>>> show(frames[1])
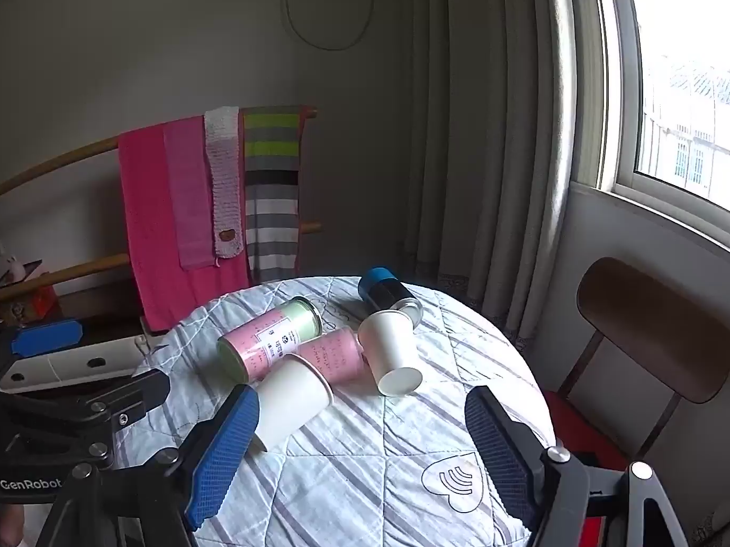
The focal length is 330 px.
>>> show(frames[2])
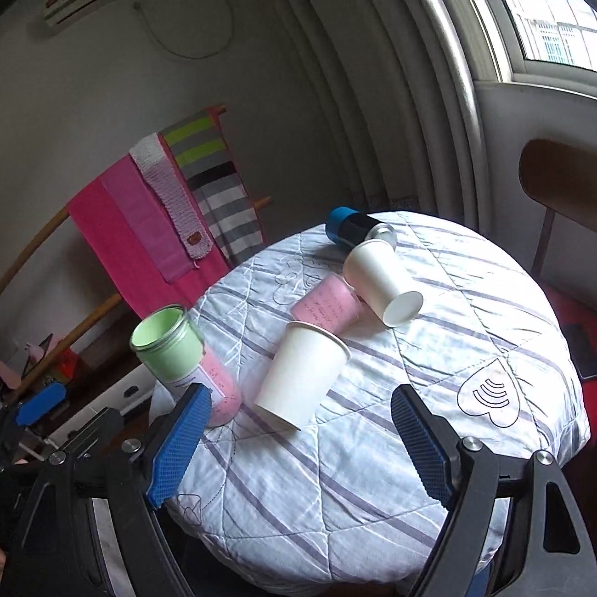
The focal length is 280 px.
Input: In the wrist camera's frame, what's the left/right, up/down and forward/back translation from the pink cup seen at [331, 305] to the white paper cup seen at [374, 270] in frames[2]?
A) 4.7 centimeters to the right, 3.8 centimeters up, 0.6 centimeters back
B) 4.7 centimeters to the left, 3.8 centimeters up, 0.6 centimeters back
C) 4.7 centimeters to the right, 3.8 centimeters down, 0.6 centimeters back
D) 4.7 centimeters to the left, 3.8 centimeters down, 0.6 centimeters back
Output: A
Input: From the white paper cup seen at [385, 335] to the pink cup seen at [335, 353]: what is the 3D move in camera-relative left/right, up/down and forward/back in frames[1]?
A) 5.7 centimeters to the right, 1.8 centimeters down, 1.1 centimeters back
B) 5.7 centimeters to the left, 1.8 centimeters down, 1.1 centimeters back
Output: B
